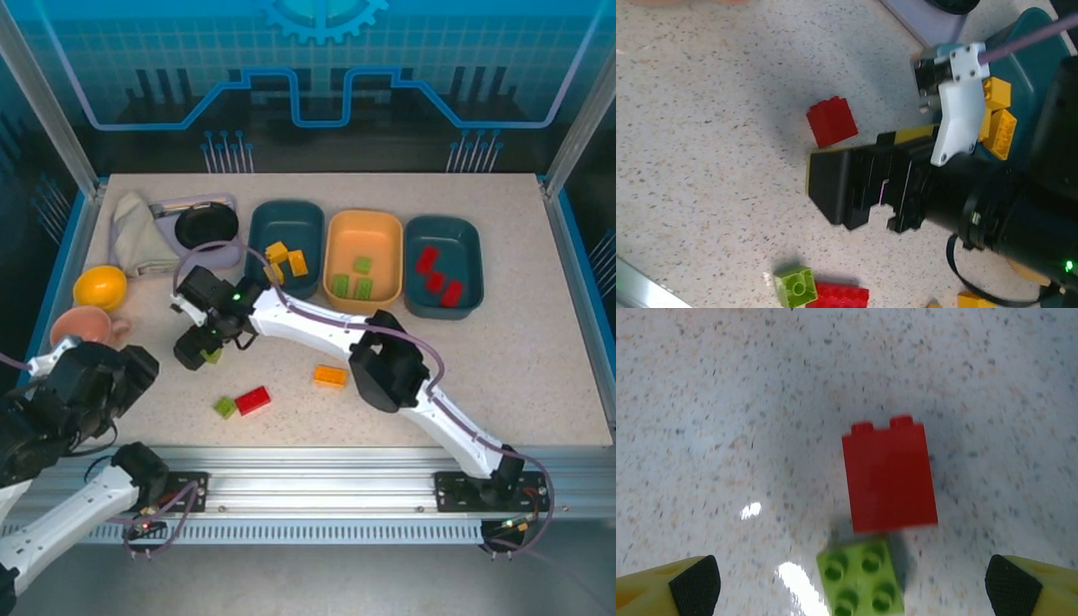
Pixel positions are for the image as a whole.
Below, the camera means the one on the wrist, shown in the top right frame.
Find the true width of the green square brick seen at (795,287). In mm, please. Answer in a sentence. For the green square brick seen at (795,287), the width is 36 millimetres.
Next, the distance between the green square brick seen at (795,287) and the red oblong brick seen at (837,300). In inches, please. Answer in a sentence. A string stretched from the green square brick seen at (795,287) to the red oblong brick seen at (837,300) would measure 1.8 inches.
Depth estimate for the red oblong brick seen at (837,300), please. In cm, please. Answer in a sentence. The camera is separated from the red oblong brick seen at (837,300) by 34.8 centimetres.
